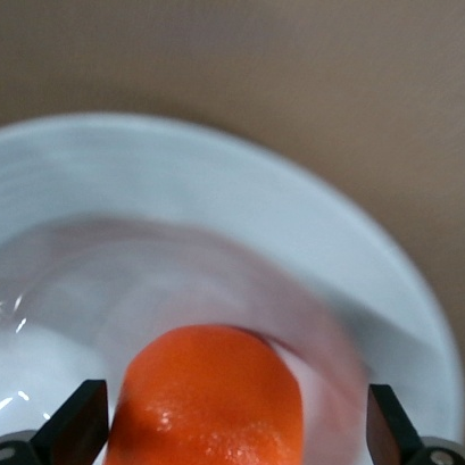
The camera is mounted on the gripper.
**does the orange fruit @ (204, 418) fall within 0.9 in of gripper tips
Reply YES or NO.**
NO

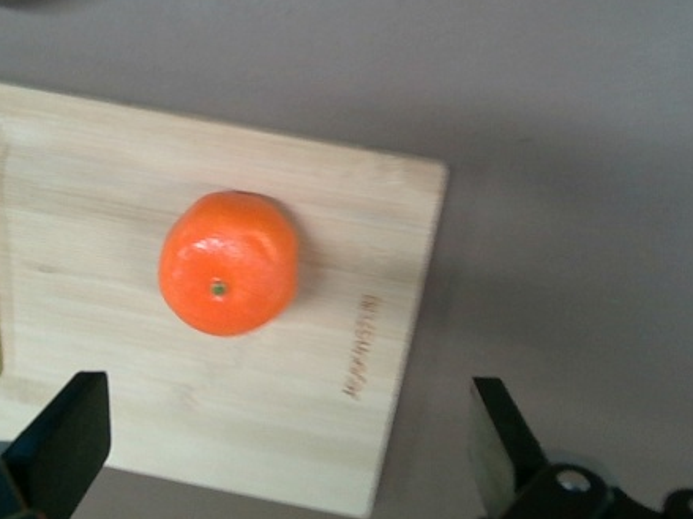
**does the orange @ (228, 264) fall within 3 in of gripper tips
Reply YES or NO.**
NO

